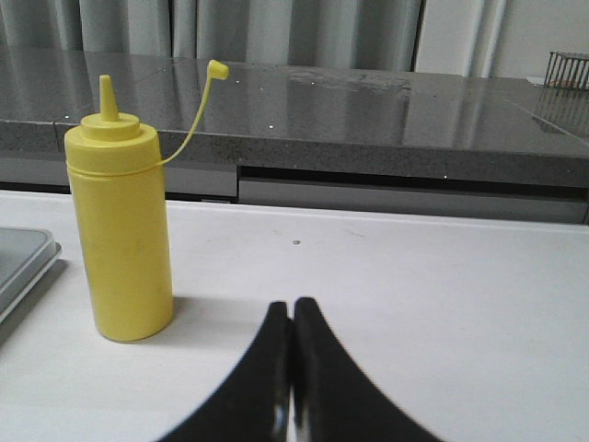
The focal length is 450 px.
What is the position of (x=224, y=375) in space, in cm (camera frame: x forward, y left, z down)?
(33.5, 5.0, 12.1)

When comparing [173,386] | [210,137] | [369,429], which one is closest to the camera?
[369,429]

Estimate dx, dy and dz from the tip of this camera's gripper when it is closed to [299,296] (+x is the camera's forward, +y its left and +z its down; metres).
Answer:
(0.310, -0.004, 0.049)

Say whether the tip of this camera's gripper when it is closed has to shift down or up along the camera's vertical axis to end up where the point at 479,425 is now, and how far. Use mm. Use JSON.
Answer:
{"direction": "down", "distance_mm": 112}

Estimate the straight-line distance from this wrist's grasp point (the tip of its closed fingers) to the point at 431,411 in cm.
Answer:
24.4

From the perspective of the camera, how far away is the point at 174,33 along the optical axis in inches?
42.96

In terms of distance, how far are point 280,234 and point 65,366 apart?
10.40 inches

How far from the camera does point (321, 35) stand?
3.683ft

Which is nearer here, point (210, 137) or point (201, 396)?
point (201, 396)

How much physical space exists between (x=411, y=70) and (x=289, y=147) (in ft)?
2.24

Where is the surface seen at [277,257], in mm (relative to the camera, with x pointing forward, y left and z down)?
(487, 16, 51)

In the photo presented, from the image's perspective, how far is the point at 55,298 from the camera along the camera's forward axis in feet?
1.32

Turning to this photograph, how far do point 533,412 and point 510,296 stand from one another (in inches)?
5.69

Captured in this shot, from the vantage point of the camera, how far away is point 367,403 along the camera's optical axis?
0.07 m

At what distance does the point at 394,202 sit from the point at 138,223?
370 mm

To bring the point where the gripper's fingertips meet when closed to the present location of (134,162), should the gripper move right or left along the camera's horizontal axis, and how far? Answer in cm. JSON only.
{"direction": "left", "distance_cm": 10.8}

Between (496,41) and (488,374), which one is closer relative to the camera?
(488,374)

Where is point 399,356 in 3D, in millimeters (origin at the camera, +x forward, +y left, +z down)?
(361, -86, 116)

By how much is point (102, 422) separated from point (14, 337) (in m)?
0.12

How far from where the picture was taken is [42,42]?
1.15 m

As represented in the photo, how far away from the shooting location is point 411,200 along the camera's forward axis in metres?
0.59

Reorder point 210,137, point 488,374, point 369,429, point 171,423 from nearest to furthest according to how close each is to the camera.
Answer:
point 369,429
point 171,423
point 488,374
point 210,137

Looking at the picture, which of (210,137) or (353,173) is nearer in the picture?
(210,137)

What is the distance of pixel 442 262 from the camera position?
492 mm

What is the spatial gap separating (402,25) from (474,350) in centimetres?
89.0

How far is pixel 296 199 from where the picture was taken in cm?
60.2

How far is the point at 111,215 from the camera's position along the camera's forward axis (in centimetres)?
30.9
